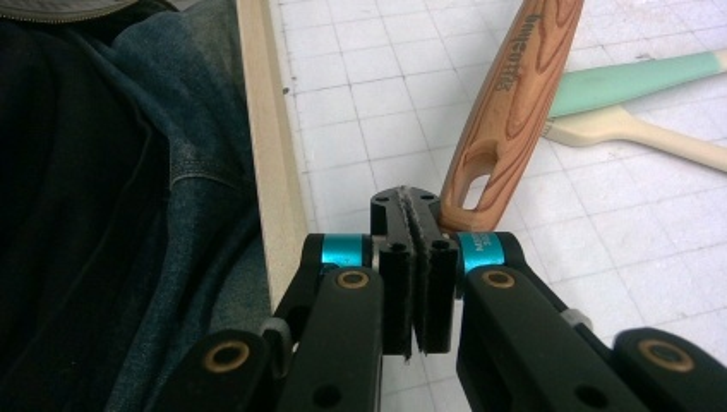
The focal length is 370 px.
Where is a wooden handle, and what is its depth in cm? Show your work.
Location: (503, 127)
Endpoints: (476, 99), (542, 127)
Size in the image = √((542 − 476)² + (127 − 99)²) = 72 px
True size ≈ 2.2 cm
Depth = focal length × true size / size in the image = 370 × 2.2 / 72 = 11.3 cm
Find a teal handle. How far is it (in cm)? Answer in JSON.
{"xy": [597, 88], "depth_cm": 13.7}
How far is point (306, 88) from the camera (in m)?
0.158
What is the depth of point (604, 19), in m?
0.179
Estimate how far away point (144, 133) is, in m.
0.226
